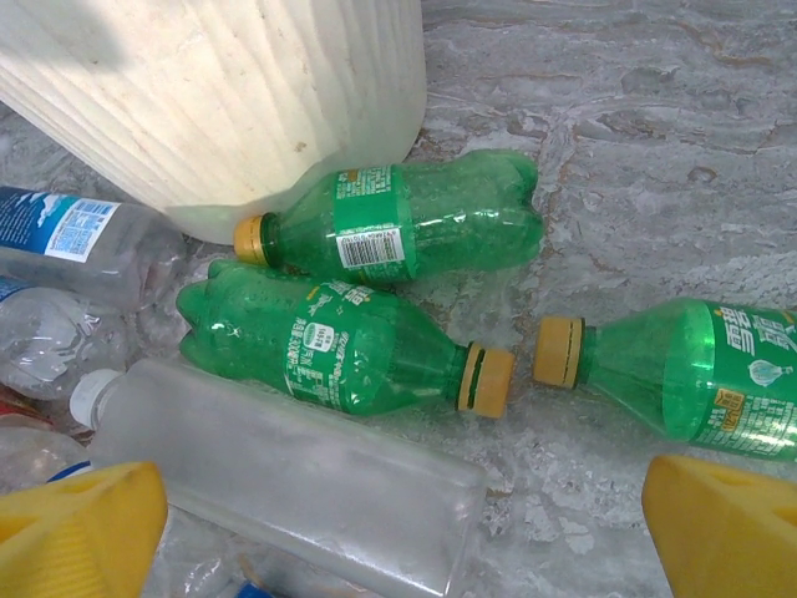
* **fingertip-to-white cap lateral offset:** left: 6 inches
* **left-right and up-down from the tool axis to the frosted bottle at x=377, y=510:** left: 0 inches; down: 3 inches
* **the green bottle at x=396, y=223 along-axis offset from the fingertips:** 6 inches
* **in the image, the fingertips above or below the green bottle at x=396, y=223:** below
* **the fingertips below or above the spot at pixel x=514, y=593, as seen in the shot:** above
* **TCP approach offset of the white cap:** 5 inches
